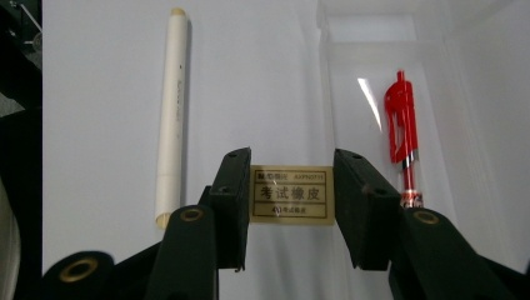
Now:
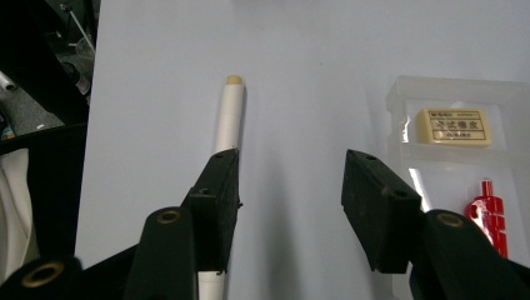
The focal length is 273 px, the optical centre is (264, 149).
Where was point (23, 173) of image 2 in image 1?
out of view
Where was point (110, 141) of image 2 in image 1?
[67, 79]
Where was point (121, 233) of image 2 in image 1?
[85, 154]
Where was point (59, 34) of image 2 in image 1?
[12, 32]
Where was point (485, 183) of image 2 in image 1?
[399, 72]
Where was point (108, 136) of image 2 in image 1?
[64, 75]
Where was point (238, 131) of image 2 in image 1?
[184, 55]
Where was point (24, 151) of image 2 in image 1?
out of view
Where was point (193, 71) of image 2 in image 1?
[140, 12]
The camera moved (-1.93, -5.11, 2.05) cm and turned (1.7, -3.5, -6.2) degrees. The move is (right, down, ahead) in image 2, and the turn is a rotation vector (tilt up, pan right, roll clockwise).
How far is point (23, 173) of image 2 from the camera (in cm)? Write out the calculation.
Match in image 1: out of view, so can't triangulate
Estimated depth ~ 27.5 cm
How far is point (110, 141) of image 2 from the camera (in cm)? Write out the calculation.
Match in image 1: (67, 79)
Lens distortion: small
Corrected for the turn = (67, 79) rotated by (-1.7, 3.5, 6.2) degrees = (100, 71)
Shift in y = 71 - 141 = -70 px
Pixels from centre = 71 - 149 = -78 px
Depth = (focal length * move down - pixels from centre * move ahead) / shift = (273 * (-5.11) - (-78) * 2.05) / (-70) = (-1395.03 - (-159.9)) / (-70) = -1235.13 / (-70) = 17.6 cm
